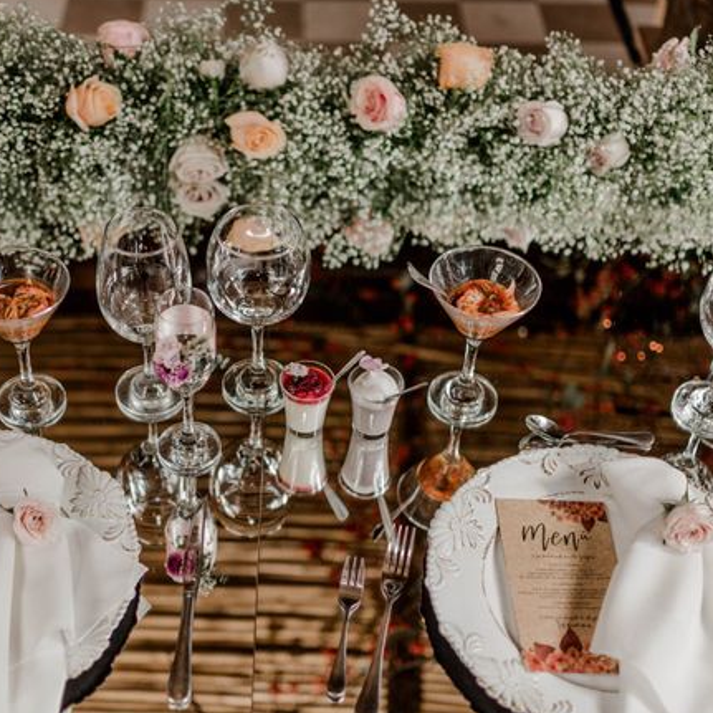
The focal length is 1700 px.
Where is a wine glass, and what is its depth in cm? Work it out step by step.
Pixel: (138, 300)
Edges: (139, 207), (143, 421)
Size in the image = √((143 - 139)² + (421 - 207)²) = 214 px
Physical size ≈ 19.5 cm
Depth = focal length · physical size / size in the image = 1700 · 19.5 / 214 = 154.9 cm
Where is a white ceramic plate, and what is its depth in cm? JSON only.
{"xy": [492, 609], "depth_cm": 139.4}
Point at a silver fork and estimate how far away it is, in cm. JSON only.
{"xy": [389, 594], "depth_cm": 145.0}
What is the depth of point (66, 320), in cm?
170.1
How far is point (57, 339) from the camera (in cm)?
168.0
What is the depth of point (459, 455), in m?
1.57
